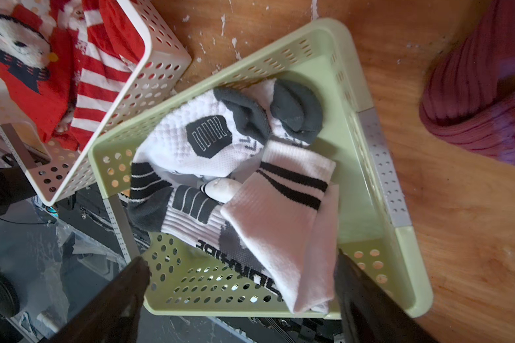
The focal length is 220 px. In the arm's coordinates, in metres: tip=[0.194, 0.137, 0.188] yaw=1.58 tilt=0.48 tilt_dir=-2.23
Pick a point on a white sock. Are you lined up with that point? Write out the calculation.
White sock: at (273, 207)
Where the gripper would land: (295, 172)
Error right in the picture ≈ -0.012 m
Error up in the picture ≈ -0.020 m
Picture right, in the arm's axes = (cos(yaw), sin(yaw)) = (cos(1.58), sin(1.58)) = (-0.009, 1.000)
Picture up, in the arm's axes = (-sin(yaw), cos(yaw)) = (-1.000, -0.009)
Move = error right · picture right + error up · picture up = -0.012 · (-0.009, 1.000) + (-0.020) · (-1.000, -0.009) = (0.020, -0.012) m
Goal = tip + move = (0.194, 0.137) + (0.020, -0.012) = (0.214, 0.125) m
Distance to move = √(0.020² + (-0.012)²) = 0.023 m
Lined up (within 0.02 m)? 0.023 ≥ 0.02, so no
